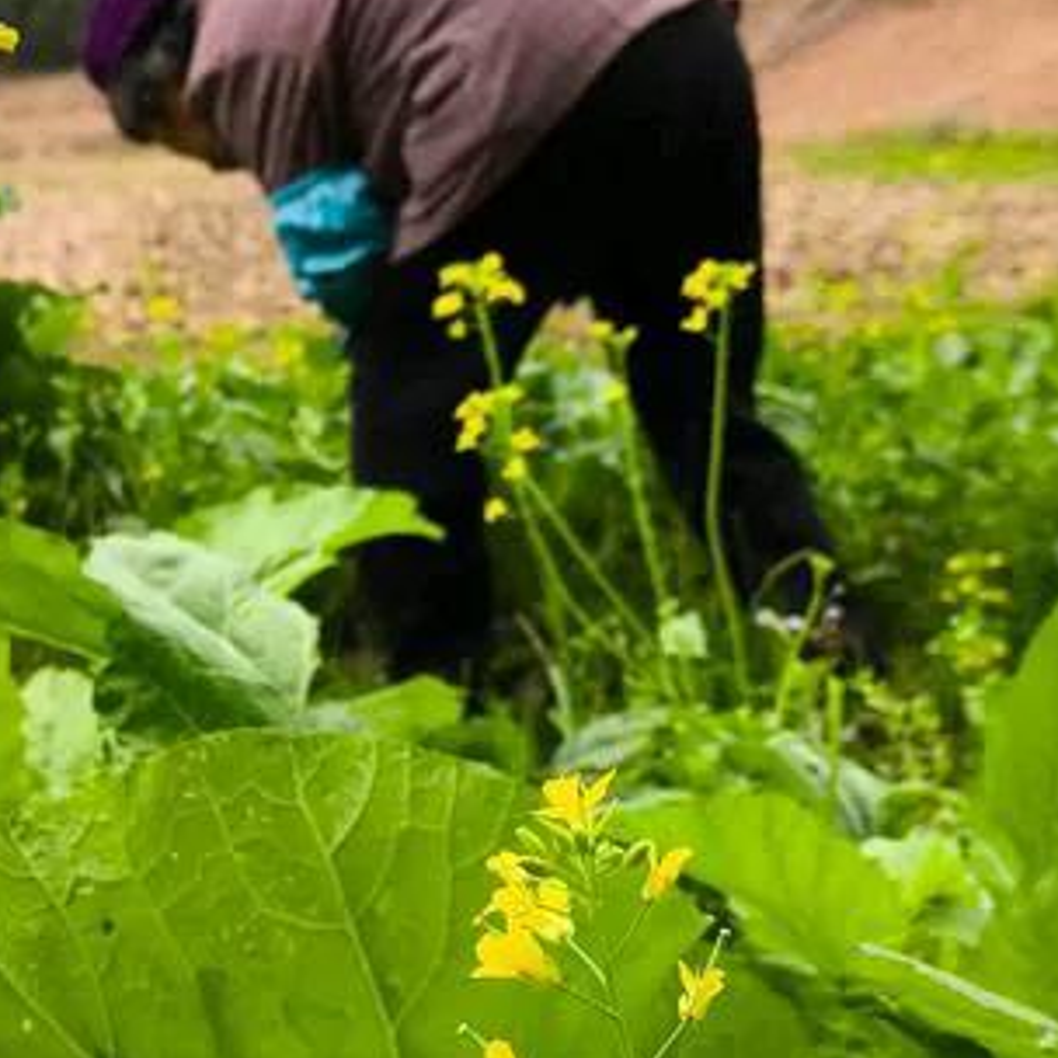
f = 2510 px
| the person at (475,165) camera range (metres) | 2.7 |
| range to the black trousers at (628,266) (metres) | 2.8 |
